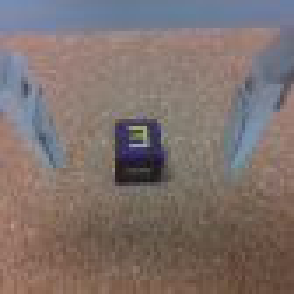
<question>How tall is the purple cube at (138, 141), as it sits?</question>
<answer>Around 36 millimeters</answer>
